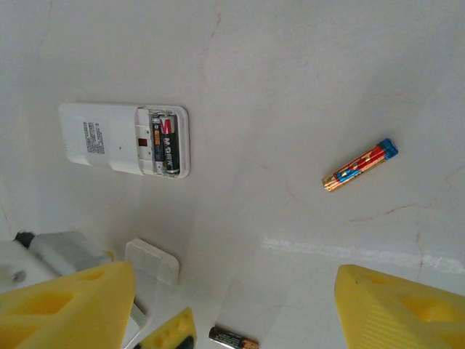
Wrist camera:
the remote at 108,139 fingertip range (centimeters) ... 17.4
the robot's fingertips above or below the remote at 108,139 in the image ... below
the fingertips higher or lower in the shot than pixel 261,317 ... higher
